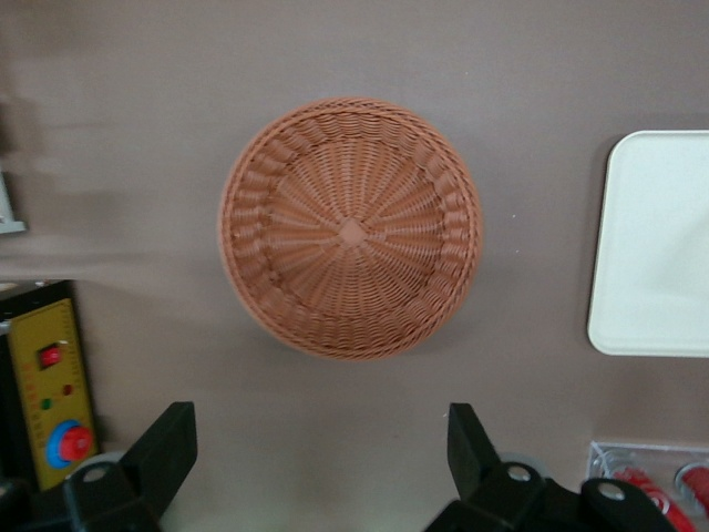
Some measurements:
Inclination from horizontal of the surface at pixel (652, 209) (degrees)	1
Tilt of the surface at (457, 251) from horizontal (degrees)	59
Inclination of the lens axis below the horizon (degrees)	78
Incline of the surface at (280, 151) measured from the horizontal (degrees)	52
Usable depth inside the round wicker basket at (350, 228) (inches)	2
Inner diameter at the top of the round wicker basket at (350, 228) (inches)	11
